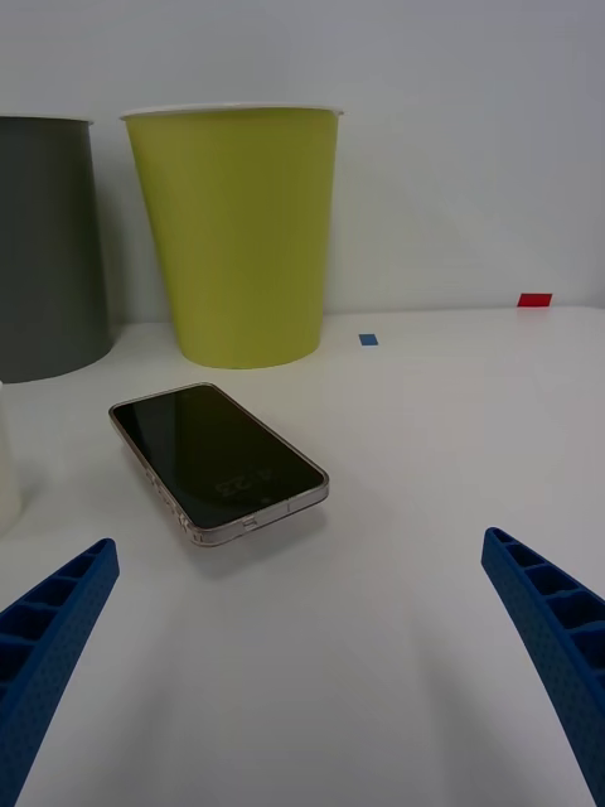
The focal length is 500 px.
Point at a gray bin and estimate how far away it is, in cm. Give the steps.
Pixel: (53, 304)
Opposite edges: (55, 119), (55, 375)
Apparent size = 375 - 119 = 256 px
True size ~ 23.0 cm
Depth = focal length * true size / apparent size = 500 * 23.0 / 256 = 44.9 cm
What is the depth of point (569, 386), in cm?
44.8
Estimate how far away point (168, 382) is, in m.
0.477
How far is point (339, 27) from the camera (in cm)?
50.6
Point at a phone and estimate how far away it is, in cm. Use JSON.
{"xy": [217, 469], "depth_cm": 27.3}
